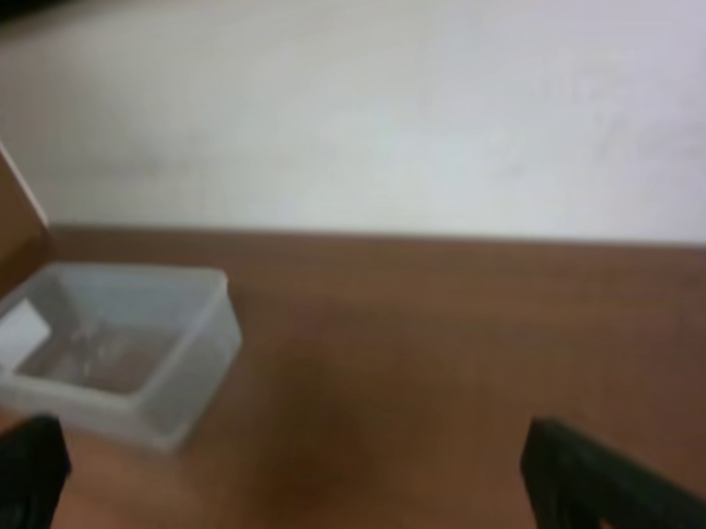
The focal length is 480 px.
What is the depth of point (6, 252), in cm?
102.1
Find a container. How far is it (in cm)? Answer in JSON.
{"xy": [103, 347], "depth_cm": 65.9}
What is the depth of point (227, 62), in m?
0.652
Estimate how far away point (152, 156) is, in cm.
82.9
